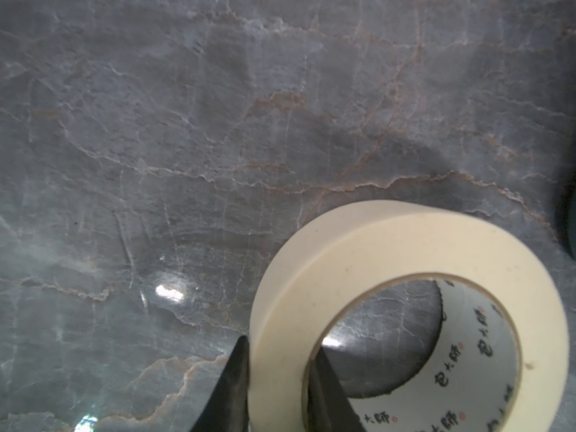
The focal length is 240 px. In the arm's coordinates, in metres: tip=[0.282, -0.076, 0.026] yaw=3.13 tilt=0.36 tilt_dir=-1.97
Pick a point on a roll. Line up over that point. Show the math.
Roll: pixel (488, 383)
Spot straight below the gripper: (277, 349)
Error right in the picture ≈ 0.084 m
Error up in the picture ≈ -0.015 m
Picture right, in the arm's axes = (cos(yaw), sin(yaw)) = (cos(3.13), sin(3.13)) = (-1.000, 0.012)
Picture up, in the arm's axes = (-sin(yaw), cos(yaw)) = (-0.012, -1.000)
Move = error right * picture right + error up * picture up = 0.084 * (-1.000, 0.012) + (-0.015) * (-0.012, -1.000) = (-0.084, 0.016) m
New position = tip + move = (0.282, -0.076) + (-0.084, 0.016) = (0.198, -0.060) m
Length of the move = sqrt((-0.084)^2 + 0.016^2) = 0.086 m
Already lined up (within 0.02 m)? 0.086 >= 0.02, so no
